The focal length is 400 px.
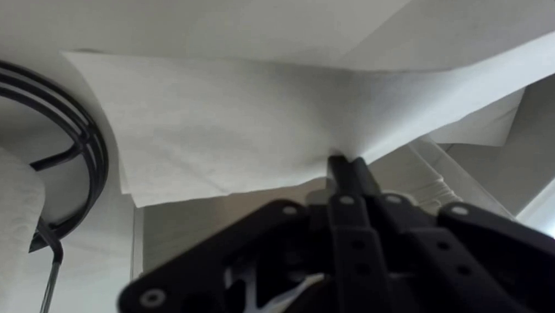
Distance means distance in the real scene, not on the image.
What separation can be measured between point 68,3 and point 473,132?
35.5cm

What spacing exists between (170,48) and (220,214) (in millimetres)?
134

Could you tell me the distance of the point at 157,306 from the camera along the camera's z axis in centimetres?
8.4

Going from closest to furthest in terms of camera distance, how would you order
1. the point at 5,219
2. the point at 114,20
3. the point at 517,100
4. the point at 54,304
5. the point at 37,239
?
the point at 5,219 < the point at 114,20 < the point at 37,239 < the point at 517,100 < the point at 54,304

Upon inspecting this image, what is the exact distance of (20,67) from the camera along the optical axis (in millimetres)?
280

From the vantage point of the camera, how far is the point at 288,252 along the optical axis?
121 mm

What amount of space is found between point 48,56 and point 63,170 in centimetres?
9.6

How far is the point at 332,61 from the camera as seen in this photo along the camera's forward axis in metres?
0.348

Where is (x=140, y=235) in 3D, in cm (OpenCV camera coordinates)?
(-10.6, 6.1, 31.3)

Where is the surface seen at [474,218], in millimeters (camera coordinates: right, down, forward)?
(56, 18, 118)

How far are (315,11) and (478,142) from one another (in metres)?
0.206

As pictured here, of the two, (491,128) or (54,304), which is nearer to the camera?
(491,128)

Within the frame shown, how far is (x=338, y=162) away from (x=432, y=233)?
0.200 feet

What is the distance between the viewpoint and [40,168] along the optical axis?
287mm

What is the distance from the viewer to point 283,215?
117 millimetres

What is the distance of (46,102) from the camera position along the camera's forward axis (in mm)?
285

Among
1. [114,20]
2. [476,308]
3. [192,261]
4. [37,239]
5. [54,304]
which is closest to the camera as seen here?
[476,308]

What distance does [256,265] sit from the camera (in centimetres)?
10.7

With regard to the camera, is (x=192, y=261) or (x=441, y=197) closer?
(x=192, y=261)

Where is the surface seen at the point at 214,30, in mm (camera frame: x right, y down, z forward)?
(-48, -96, 303)

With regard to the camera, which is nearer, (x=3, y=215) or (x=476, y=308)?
(x=476, y=308)

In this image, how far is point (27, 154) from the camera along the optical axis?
316 millimetres
